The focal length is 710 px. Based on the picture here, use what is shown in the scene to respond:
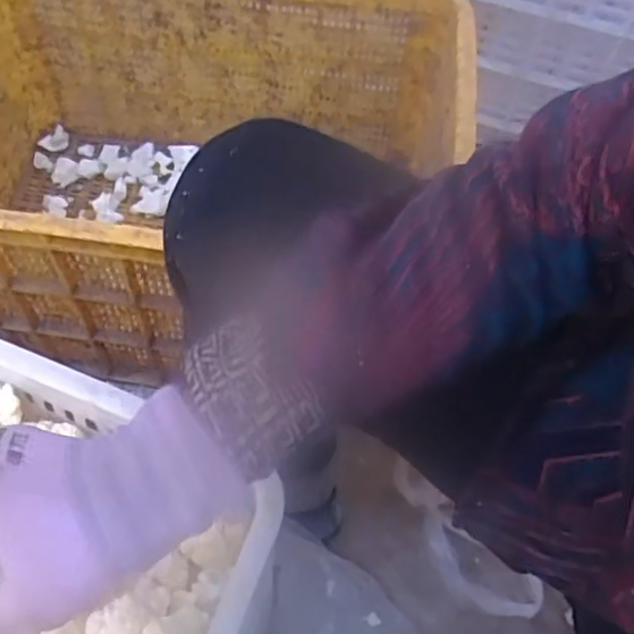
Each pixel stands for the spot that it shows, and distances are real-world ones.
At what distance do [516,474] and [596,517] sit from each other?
0.041 metres

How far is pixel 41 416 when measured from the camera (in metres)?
0.495

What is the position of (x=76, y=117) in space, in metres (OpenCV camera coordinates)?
(-0.329, -0.273, 0.945)

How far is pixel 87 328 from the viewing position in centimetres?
70.9

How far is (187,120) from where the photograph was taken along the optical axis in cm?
90.5

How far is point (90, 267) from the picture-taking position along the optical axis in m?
0.617

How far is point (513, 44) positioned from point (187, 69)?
39.0cm

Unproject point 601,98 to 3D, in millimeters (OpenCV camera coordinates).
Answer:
(112, -87, 284)

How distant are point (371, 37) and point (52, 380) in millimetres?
517

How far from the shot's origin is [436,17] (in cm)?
73.1

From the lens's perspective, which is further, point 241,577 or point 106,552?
point 241,577

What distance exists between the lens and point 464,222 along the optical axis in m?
0.304

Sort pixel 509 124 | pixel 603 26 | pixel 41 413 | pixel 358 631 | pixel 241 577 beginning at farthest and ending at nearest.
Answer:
pixel 509 124, pixel 603 26, pixel 358 631, pixel 41 413, pixel 241 577

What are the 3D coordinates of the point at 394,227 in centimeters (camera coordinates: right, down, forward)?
(3.4, -4.0, 31.8)

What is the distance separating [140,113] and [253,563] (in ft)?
2.200

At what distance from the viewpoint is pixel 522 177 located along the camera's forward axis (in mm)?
294

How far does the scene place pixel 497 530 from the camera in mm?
368

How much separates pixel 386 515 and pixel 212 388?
0.476 m

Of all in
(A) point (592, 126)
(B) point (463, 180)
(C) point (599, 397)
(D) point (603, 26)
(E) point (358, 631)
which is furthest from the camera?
(D) point (603, 26)

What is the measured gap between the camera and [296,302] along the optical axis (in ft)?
1.001

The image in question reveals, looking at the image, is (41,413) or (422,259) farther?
(41,413)

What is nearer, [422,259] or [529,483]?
[422,259]

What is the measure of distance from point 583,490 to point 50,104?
32.56 inches
